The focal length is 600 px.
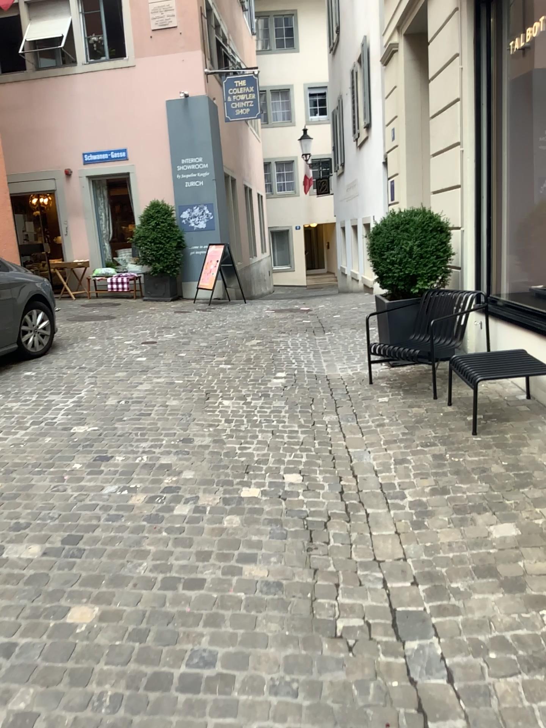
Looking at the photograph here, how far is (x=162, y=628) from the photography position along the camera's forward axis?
87.1 inches

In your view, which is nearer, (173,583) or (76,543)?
(173,583)

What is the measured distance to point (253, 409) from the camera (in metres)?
4.59

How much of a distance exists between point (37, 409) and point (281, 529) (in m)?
2.54

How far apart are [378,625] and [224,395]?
2888mm

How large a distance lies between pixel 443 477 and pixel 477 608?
111cm

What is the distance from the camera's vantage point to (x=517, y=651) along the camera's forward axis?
2.05 metres

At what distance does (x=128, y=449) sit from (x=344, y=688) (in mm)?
2274

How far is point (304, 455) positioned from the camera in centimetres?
377

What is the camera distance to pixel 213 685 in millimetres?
1953

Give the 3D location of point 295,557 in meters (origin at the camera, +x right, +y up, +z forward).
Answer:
(0.11, -0.89, 2.68)

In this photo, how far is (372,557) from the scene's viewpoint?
2.67 m

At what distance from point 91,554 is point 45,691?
0.79 m

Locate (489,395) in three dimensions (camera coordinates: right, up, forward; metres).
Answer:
(1.64, -0.30, 4.56)

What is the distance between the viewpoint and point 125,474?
11.5ft

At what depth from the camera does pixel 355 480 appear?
3.41 m

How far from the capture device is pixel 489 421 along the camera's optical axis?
4.08m

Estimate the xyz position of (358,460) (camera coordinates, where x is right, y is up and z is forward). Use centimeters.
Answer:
(52, -63, 366)

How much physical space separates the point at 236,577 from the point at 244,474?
1003 millimetres
